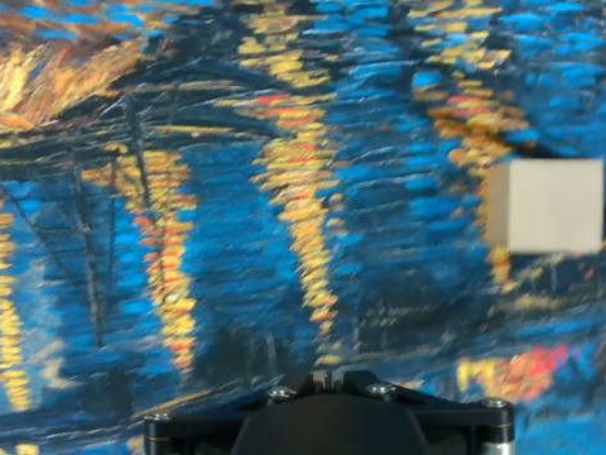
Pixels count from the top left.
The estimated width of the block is 3 inches.
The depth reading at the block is 15 inches.
